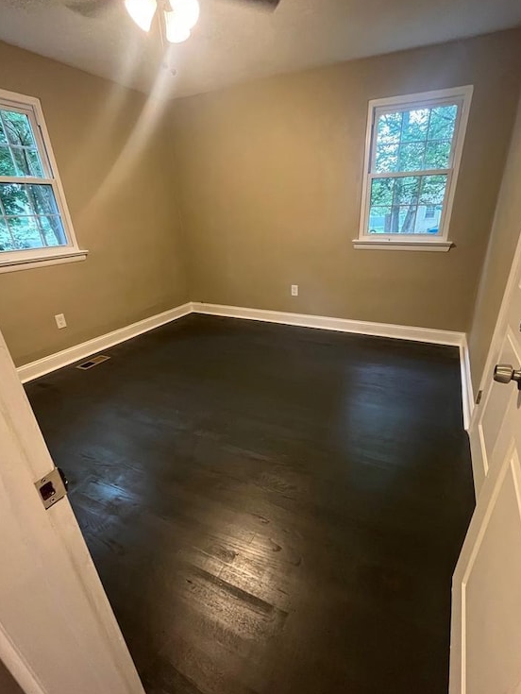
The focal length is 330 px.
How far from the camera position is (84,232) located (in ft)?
10.7

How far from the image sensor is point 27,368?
2.95m

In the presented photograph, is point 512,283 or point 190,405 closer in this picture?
point 512,283

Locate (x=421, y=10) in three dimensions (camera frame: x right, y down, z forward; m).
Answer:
(1.03, -2.13, 2.12)

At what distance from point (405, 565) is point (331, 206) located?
3126 mm

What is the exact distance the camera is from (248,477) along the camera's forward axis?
177 centimetres

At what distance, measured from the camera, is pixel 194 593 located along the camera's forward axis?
123 cm

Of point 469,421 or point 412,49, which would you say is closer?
point 469,421

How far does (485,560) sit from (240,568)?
0.90 m

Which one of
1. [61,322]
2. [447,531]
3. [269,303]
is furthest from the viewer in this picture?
[269,303]

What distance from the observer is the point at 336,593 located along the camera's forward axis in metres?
1.18

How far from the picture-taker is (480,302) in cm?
253

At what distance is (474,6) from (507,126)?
0.84m

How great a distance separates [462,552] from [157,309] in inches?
152

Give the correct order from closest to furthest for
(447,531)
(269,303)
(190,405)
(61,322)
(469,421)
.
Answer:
(447,531), (469,421), (190,405), (61,322), (269,303)

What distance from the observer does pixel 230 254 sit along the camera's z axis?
411 centimetres

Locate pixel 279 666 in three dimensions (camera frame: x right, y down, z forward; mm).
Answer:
(63, 1014, 998)

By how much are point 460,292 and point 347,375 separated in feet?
4.65

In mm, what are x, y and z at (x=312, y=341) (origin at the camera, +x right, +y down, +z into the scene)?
(570, -54, 3480)

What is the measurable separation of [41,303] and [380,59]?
3.55m

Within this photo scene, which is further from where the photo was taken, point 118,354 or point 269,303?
point 269,303

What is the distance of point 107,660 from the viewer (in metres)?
0.69

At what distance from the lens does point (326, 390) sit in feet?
8.35
